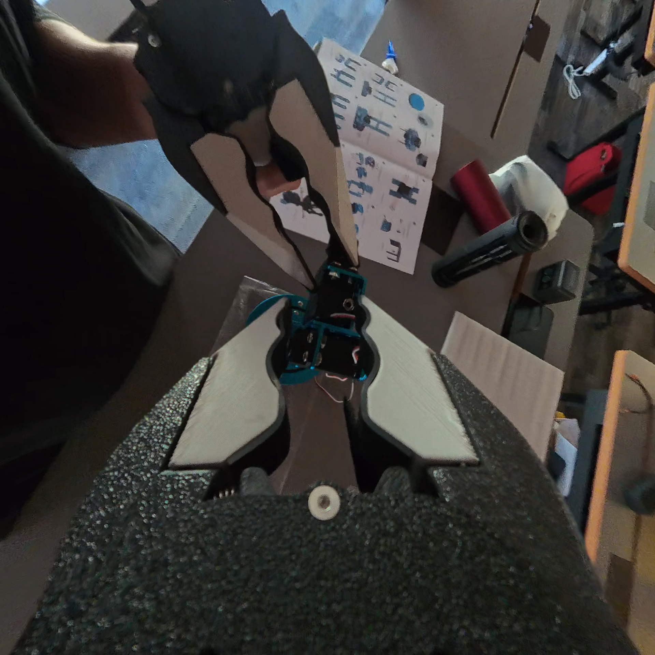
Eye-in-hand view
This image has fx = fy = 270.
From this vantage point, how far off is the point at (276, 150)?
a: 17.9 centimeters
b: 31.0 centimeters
a
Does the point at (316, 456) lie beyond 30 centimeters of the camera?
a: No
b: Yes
b
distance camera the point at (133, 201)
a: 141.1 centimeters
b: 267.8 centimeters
a
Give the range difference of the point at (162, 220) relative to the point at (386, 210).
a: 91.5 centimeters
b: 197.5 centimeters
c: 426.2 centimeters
a
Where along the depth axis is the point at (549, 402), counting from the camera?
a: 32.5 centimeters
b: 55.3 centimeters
b
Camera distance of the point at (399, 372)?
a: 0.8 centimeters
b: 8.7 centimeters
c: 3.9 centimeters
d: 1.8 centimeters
b
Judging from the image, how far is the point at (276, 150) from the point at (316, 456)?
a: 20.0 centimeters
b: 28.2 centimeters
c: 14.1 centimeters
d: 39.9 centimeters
d
